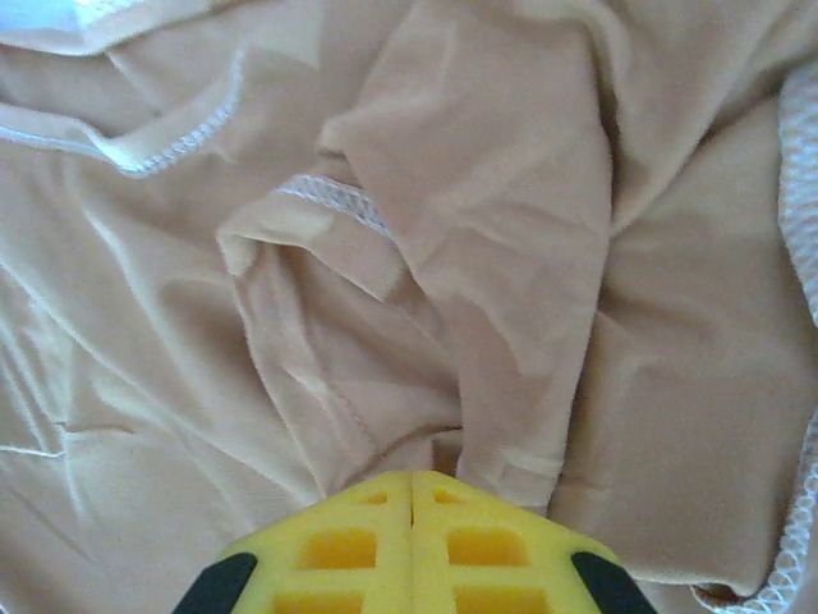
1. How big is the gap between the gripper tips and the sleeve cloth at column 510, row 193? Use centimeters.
6.3
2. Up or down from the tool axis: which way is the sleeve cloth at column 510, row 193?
up
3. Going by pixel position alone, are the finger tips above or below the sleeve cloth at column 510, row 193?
below
